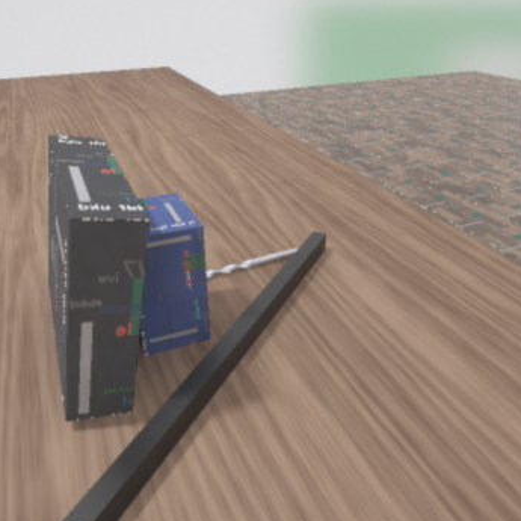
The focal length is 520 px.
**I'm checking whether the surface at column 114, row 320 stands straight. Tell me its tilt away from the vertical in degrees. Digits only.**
0

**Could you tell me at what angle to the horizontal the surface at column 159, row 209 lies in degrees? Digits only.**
0

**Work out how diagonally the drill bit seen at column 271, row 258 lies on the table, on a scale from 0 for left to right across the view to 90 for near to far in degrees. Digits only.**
28

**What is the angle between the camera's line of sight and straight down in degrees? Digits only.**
61

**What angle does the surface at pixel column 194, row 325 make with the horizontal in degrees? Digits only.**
90

